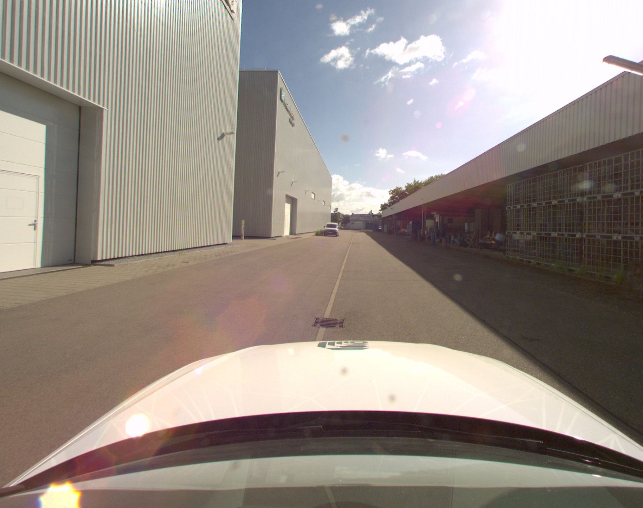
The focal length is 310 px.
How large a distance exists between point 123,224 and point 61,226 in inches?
59.2

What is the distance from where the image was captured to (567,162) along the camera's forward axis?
1609 centimetres

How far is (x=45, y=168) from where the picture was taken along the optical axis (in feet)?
26.2

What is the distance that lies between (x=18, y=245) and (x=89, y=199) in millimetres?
1936

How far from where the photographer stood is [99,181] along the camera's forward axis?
29.1 feet

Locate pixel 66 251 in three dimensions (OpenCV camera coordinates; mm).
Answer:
(-6952, -116, 8840)

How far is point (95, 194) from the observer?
8925 mm

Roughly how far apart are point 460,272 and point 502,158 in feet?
25.9

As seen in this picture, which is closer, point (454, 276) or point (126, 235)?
point (454, 276)

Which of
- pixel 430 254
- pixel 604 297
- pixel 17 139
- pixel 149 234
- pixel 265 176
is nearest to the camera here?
pixel 604 297

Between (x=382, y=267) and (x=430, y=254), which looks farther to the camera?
(x=430, y=254)

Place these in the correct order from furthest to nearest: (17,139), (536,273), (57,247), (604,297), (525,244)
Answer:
(525,244), (536,273), (57,247), (17,139), (604,297)

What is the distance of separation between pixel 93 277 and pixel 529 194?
15.5 metres

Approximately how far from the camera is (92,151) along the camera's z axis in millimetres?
8802

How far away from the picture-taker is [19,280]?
6.89 meters

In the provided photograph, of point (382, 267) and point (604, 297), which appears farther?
point (382, 267)

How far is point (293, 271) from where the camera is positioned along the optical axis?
10.1 m

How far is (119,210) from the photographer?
9.66 metres

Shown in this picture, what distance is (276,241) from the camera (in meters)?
24.1

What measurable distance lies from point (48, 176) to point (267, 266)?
20.5 ft

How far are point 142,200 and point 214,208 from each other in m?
5.22

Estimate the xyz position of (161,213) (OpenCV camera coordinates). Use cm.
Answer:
(-591, -152, 1166)

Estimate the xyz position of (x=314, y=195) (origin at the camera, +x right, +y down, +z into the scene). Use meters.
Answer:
(-1.19, -9.96, 52.22)
